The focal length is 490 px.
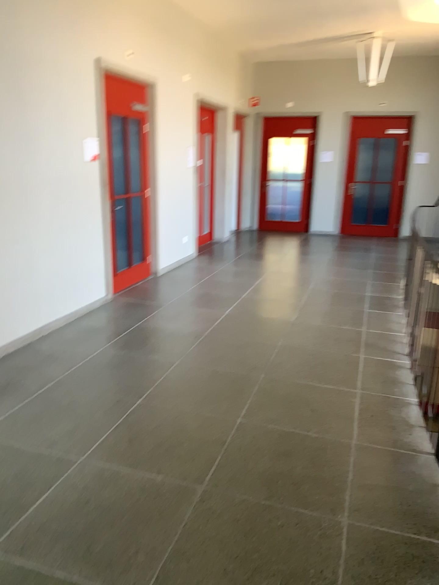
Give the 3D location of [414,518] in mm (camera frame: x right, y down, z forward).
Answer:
(889, 1060, 2221)

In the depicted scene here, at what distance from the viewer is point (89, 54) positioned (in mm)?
4461

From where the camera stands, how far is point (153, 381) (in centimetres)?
349

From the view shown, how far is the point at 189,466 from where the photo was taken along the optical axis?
8.40ft

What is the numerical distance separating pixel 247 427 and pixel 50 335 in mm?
2208

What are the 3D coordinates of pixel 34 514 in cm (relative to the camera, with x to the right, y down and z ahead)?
(-83, 102, 219)

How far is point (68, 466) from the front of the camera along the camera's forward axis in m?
2.52

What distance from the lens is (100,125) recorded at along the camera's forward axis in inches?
188

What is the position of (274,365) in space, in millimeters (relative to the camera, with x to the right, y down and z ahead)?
(435, 621, 3805)

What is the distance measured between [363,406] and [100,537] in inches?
72.8

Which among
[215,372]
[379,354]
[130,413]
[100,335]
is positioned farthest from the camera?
[100,335]

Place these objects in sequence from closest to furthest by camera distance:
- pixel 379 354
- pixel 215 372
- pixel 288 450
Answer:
pixel 288 450, pixel 215 372, pixel 379 354

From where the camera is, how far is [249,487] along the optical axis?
95.0 inches

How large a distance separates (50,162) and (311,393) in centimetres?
286

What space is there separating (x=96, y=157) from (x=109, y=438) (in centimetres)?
299

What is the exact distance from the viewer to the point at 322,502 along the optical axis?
2301 millimetres

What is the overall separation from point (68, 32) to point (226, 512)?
13.1 ft

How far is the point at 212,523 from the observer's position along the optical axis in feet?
7.11

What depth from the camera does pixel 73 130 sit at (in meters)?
4.38

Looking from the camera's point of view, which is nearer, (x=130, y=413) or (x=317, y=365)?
(x=130, y=413)

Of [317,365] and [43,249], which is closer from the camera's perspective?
[317,365]

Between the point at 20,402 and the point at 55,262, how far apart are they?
5.26ft

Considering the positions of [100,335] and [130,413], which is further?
[100,335]
